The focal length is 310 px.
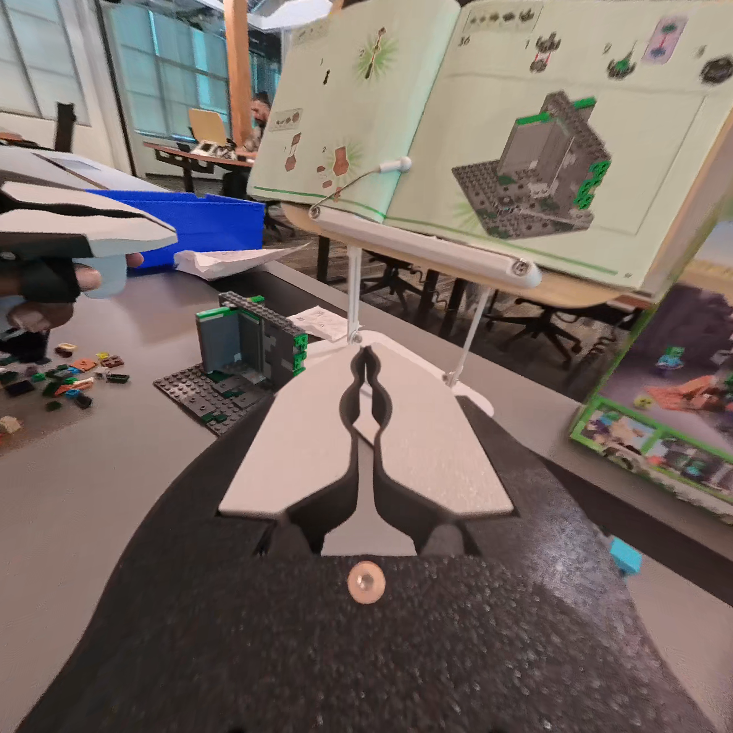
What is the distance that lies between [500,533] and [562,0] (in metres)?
0.348

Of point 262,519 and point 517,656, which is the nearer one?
point 517,656

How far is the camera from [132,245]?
20.8cm

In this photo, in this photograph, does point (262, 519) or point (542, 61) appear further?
point (542, 61)

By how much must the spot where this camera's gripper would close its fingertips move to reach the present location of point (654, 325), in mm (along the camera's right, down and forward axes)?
(251, -28, 124)

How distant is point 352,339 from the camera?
1.328 ft

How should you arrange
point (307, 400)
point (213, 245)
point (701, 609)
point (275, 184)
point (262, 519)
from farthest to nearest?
point (213, 245) → point (275, 184) → point (701, 609) → point (307, 400) → point (262, 519)

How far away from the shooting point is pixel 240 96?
3.613m

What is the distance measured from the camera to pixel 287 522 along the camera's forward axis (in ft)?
0.206

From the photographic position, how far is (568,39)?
8.49 inches

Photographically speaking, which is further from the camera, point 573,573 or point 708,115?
point 708,115

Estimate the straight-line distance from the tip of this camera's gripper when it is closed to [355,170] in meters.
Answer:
0.207

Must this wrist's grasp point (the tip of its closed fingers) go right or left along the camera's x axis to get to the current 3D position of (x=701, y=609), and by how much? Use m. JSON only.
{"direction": "right", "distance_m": 0.226}

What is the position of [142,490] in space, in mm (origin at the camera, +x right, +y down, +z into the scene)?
(-158, 88, 218)

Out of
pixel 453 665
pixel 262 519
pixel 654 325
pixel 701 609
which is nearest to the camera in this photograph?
pixel 453 665

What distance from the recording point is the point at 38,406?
0.869ft

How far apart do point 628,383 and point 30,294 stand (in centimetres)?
46.6

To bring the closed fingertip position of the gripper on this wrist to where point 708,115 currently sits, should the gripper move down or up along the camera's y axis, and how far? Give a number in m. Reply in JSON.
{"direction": "up", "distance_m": 0.145}

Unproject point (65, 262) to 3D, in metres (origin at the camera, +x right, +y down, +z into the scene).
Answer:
(-0.189, -0.066, 0.193)

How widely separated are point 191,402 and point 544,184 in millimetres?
342

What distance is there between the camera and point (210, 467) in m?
0.073

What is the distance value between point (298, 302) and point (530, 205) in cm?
39.5

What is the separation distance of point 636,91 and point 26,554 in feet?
1.548

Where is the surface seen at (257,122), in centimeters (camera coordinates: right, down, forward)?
(-135.9, -304.3, 383.4)

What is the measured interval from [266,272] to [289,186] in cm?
35.6

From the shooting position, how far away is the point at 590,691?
0.039m

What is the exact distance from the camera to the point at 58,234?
0.592 ft
